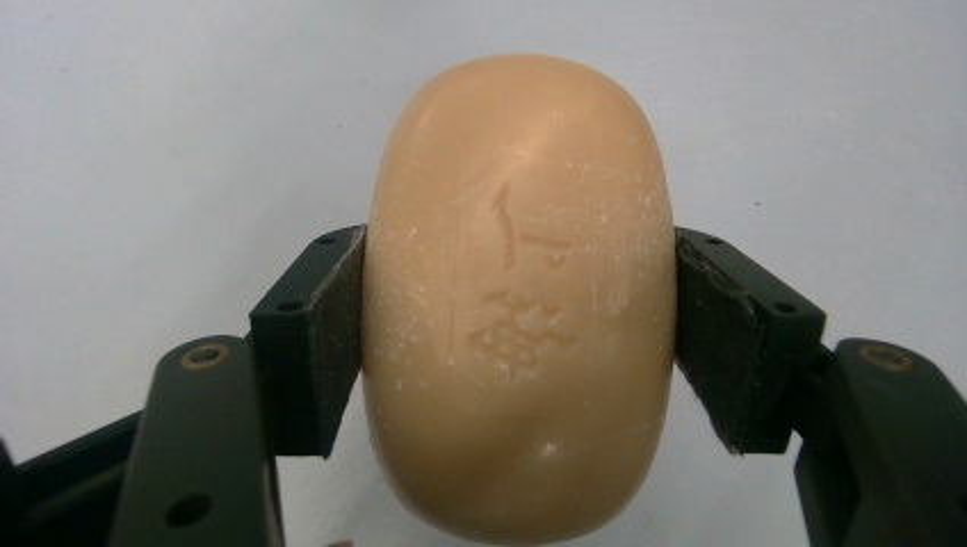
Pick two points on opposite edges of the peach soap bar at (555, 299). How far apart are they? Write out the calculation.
Real span ≈ 5.5 cm
Opposite edges: (363, 299), (673, 299)
Span in the image = 673 - 363 = 310 px
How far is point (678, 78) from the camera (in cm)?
17.7
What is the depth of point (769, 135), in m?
0.17
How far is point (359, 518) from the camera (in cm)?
15.0
